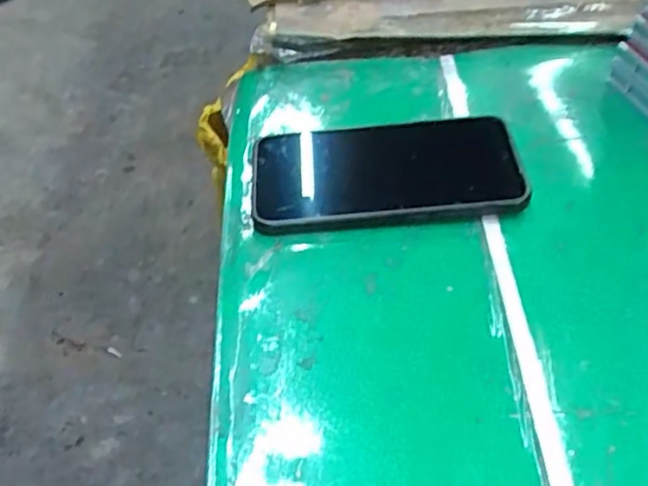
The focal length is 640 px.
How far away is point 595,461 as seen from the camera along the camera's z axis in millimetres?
286

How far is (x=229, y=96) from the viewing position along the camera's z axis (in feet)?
1.606

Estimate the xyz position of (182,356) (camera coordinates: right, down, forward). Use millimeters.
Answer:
(-241, 193, 1099)

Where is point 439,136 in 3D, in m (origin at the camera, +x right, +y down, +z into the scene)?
(0.074, -0.068, 0.409)

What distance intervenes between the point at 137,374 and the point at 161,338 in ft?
0.242

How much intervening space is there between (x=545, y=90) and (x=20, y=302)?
103.9 cm

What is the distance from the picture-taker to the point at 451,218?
373 mm

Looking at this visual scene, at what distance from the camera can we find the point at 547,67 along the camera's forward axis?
468 millimetres

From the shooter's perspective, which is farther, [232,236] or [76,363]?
[76,363]

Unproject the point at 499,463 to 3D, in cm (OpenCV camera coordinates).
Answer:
(7.9, 10.0, 28.9)

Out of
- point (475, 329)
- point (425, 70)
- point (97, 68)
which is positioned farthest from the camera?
point (97, 68)

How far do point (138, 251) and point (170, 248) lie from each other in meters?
0.063

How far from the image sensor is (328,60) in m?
0.482

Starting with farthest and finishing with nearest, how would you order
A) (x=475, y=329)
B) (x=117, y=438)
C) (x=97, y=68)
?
(x=97, y=68), (x=117, y=438), (x=475, y=329)

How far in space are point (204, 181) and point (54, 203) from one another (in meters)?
0.314

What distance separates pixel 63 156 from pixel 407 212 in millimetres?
1249

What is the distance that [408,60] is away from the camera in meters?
0.478

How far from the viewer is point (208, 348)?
3.621 ft

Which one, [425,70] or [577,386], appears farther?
[425,70]

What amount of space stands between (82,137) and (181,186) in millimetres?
307

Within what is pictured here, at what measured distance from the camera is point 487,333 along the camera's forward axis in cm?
32.7

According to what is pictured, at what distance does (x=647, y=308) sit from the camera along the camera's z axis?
1.105ft

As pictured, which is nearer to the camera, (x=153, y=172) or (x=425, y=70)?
(x=425, y=70)
